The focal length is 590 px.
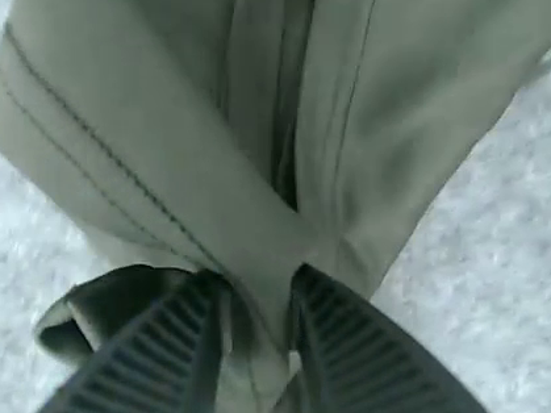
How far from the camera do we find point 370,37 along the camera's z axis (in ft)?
0.630

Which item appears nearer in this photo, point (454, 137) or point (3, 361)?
point (454, 137)

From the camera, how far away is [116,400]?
9.1 centimetres

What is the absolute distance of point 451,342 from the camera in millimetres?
238

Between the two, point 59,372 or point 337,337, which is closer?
point 337,337

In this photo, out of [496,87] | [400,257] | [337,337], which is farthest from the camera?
[400,257]

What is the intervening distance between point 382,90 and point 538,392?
0.142m

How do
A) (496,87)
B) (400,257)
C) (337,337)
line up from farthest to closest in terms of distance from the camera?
(400,257) > (496,87) > (337,337)

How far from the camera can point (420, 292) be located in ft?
0.768

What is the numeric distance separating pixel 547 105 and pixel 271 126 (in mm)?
102

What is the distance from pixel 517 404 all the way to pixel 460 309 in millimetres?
48

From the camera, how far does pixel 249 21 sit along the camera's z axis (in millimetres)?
196

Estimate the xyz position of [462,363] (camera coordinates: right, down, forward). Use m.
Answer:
(0.075, 0.063, 0.240)

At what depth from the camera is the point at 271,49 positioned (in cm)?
19.7

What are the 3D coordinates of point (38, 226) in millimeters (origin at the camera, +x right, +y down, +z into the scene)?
(-92, 8, 235)

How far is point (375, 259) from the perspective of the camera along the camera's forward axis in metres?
0.210

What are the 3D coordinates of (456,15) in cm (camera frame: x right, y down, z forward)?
(5.9, -6.2, 18.8)

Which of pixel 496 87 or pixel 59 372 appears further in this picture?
pixel 59 372

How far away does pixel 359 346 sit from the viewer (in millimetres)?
103

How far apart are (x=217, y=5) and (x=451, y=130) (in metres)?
0.089

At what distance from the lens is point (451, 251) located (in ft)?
0.752

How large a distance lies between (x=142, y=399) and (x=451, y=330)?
172 mm

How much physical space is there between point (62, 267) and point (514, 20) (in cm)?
18.9
